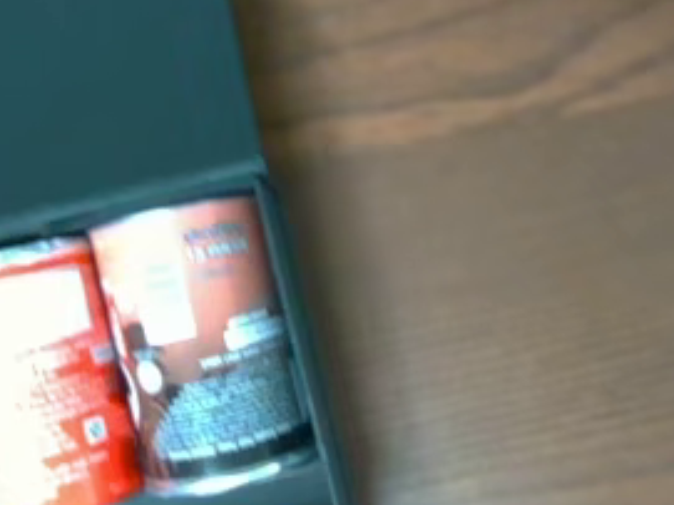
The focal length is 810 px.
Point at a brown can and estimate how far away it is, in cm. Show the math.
Position in the image: (182, 257)
Opposite edges: (172, 208), (234, 482)
Size in the image = √((234 - 172)² + (482 - 208)²) = 281 px
Real size ≈ 9.9 cm
Depth = focal length × real size / size in the image = 810 × 9.9 / 281 = 28.5 cm
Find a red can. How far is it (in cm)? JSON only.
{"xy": [11, 309], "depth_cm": 28.4}
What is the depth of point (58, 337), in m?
0.290
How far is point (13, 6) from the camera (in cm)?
30.5
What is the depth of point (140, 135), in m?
0.275
